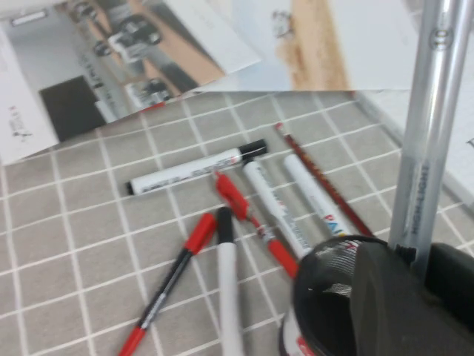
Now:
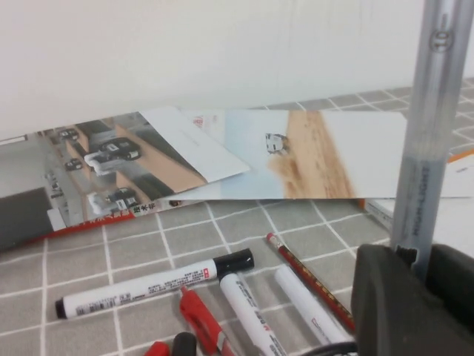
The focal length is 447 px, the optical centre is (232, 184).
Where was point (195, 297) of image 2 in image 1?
[226, 178]
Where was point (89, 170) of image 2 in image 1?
[117, 57]
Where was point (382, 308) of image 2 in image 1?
on the gripper
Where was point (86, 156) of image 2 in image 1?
[110, 39]
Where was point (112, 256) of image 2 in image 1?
[155, 142]
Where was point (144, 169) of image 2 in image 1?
[167, 57]
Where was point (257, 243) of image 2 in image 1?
[268, 131]
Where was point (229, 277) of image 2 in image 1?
[251, 164]
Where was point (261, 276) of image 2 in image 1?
[273, 160]
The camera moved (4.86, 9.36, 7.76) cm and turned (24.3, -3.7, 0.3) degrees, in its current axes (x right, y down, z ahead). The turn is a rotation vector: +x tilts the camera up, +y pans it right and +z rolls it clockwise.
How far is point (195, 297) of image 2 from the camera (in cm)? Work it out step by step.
Match in image 1: (226, 178)
Lens distortion: small
Corrected for the turn = (226, 178) rotated by (-24.3, 3.7, -0.3) degrees = (257, 379)
Shift in y = 379 - 297 = 82 px
Pixels from centre = 379 - 184 = 195 px
Depth = (focal length * move down - pixels from centre * move ahead) / shift = (447 * 9.36 - 195 * 7.76) / 82 = (4183.92 - 1513.2) / 82 = 2670.72 / 82 = 32.6 cm
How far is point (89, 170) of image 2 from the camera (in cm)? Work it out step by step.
Match in image 1: (117, 57)
Lens distortion: small
Corrected for the turn = (117, 57) rotated by (-24.3, 3.7, -0.3) degrees = (150, 251)
Shift in y = 251 - 170 = 81 px
Pixels from centre = 251 - 184 = 67 px
Depth = (focal length * move down - pixels from centre * move ahead) / shift = (447 * 9.36 - 67 * 7.76) / 81 = (4183.92 - 519.92) / 81 = 3664 / 81 = 45.2 cm
